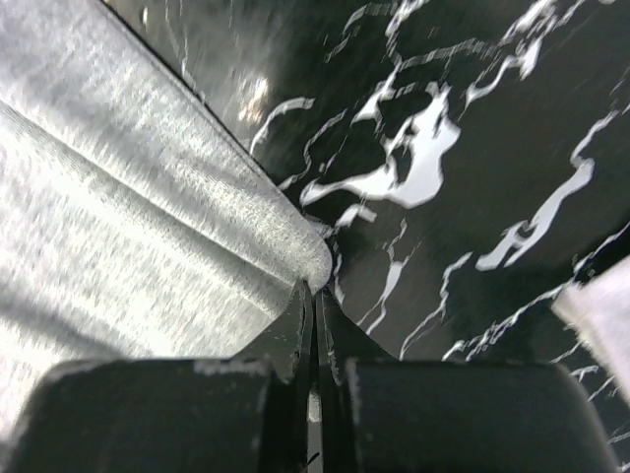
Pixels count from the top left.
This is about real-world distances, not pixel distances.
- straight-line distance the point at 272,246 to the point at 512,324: 11 cm
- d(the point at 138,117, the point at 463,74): 10 cm
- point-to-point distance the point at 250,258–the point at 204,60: 7 cm
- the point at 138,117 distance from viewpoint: 12 cm
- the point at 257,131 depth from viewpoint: 13 cm
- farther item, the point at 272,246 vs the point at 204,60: the point at 272,246
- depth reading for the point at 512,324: 16 cm
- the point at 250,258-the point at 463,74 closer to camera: the point at 463,74
